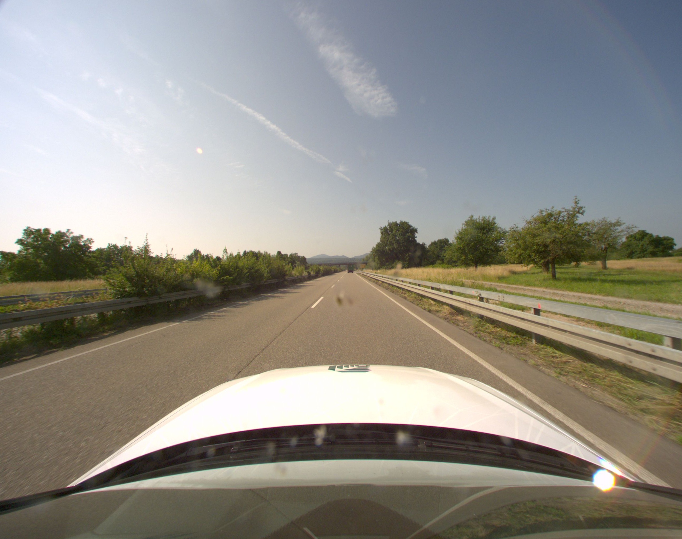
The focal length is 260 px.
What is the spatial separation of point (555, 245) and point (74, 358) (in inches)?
845

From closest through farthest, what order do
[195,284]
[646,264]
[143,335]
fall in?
[143,335] → [195,284] → [646,264]

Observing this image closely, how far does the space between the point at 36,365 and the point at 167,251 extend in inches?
257

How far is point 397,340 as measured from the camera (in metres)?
5.54

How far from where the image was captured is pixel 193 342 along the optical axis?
5.69 metres

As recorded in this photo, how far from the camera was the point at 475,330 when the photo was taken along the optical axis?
6.27m

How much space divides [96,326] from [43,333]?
1069 mm

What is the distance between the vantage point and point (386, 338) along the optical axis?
567 centimetres

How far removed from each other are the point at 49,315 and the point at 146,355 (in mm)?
3434

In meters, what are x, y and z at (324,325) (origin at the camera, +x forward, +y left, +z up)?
(7.20, 0.59, -1.60)

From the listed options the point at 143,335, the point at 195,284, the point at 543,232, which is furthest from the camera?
the point at 543,232

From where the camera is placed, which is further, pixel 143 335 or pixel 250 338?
pixel 143 335

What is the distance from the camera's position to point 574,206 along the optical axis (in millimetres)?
16926

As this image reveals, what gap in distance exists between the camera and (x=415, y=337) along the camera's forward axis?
5839mm

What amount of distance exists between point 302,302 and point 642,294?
582 inches

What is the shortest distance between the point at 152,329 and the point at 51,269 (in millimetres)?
49391

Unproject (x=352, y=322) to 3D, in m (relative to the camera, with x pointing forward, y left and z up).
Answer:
(7.44, -0.21, -1.57)

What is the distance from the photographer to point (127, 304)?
8037 millimetres

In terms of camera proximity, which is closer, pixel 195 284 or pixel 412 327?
pixel 412 327

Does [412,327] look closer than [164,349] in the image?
No

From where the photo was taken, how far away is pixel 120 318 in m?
7.92

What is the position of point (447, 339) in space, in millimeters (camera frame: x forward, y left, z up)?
(5521, -2194, -1515)

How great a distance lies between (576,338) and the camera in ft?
11.8
